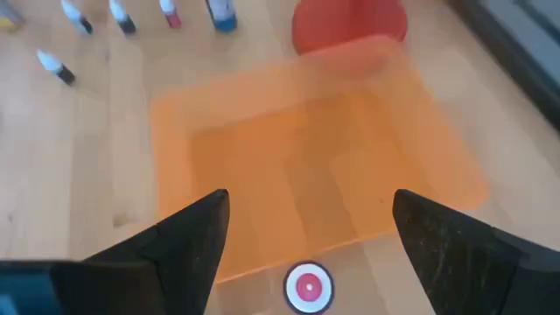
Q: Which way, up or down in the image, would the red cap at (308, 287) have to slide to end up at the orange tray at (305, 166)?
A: up
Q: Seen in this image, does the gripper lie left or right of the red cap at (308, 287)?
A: left
